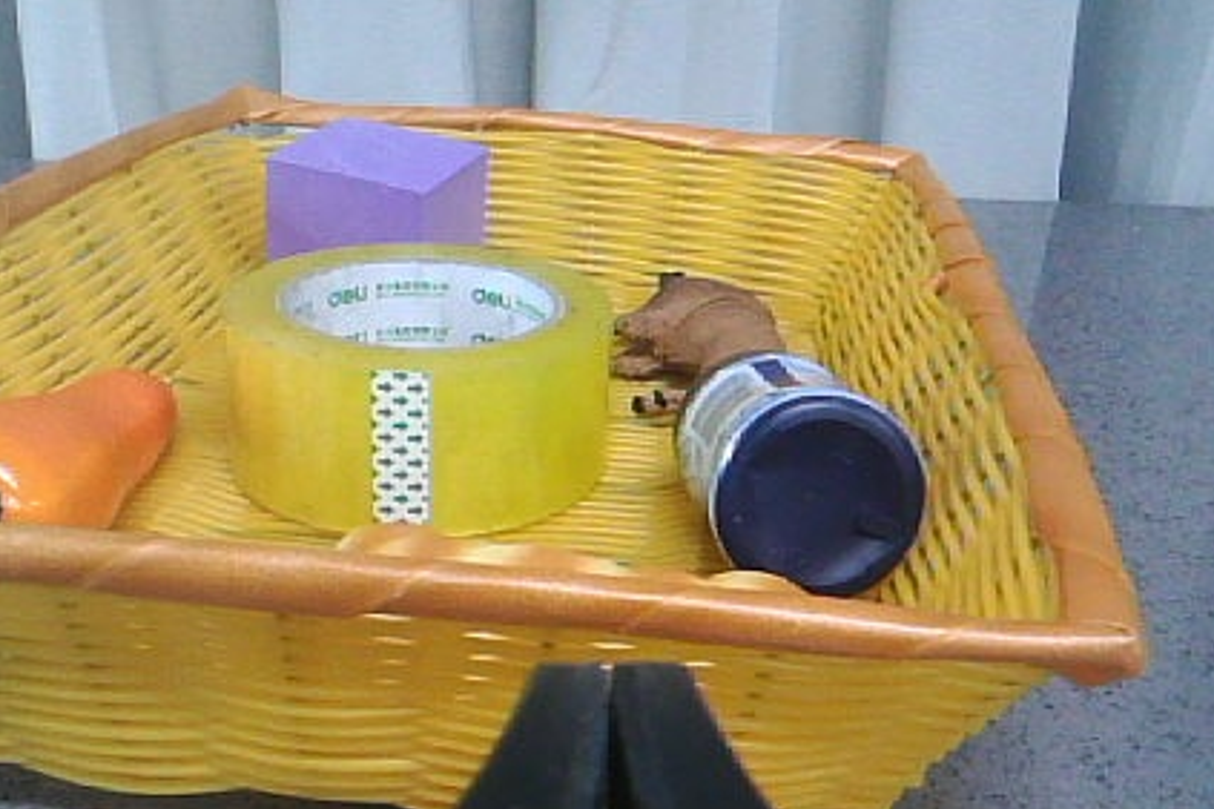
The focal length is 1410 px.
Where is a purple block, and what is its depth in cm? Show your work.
Location: (374, 190)
Edges: (268, 192), (489, 174)
Apparent size = √((489 − 268)² + (192 − 174)²) = 222 px
True size ≈ 8.0 cm
Depth = focal length × true size ÷ apparent size = 1410 × 8.0 ÷ 222 = 50.8 cm
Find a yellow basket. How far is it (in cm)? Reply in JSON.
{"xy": [905, 230], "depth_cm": 50.1}
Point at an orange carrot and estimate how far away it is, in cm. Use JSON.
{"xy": [58, 443], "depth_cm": 33.3}
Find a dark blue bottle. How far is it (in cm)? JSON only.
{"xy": [805, 489], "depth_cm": 31.3}
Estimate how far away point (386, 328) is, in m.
0.444
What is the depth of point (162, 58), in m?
0.757
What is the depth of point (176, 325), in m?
0.474
